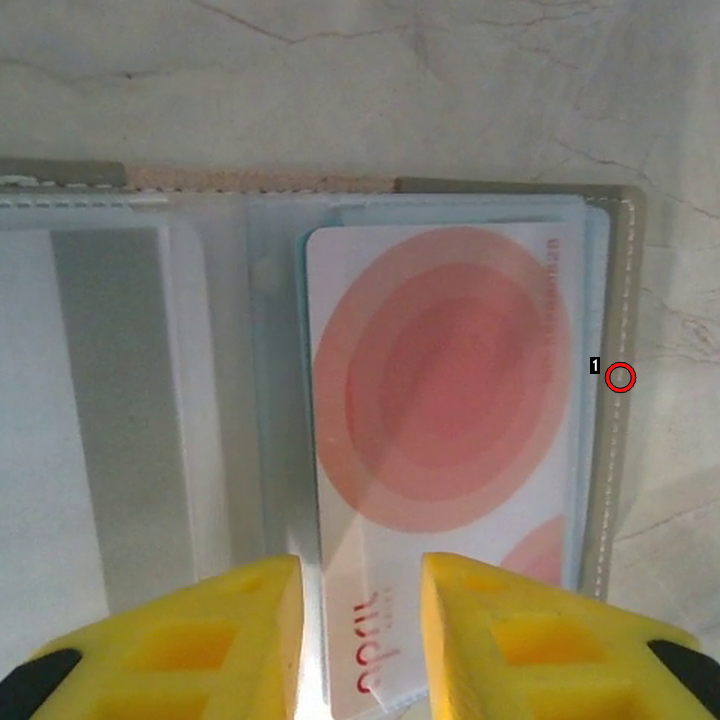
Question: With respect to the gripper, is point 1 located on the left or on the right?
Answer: right

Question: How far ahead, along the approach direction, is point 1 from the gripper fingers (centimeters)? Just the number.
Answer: 5.7

